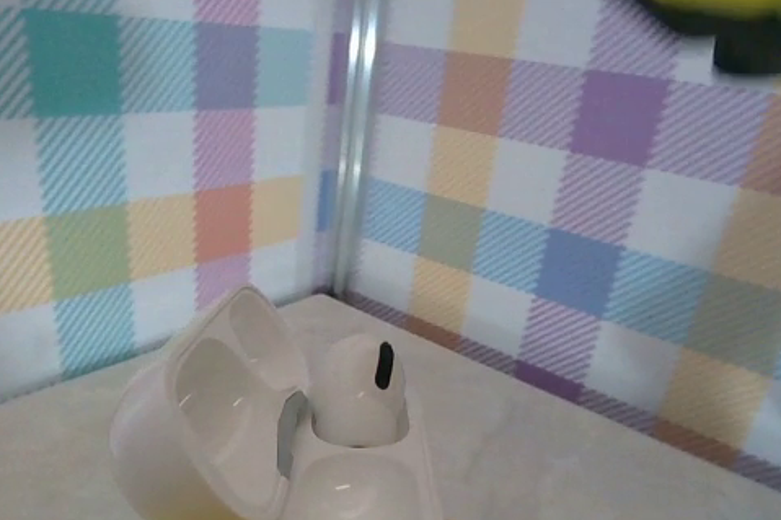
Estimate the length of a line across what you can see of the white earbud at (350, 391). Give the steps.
Real span ≈ 1.4 cm
Endpoints: (312, 391), (405, 391)
Span in pixels = 405 - 312 = 93 px
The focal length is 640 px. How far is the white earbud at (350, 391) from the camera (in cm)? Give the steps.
Depth = focal length × real span / span in pixels = 640 × 1.4 / 93 = 9.6 cm
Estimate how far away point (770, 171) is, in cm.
60.0
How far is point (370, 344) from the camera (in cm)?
10.1
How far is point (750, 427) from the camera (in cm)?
66.7
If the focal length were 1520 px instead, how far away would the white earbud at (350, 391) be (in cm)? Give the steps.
Depth = focal length × real span / span in pixels = 1520 × 1.4 / 93 = 22.9 cm
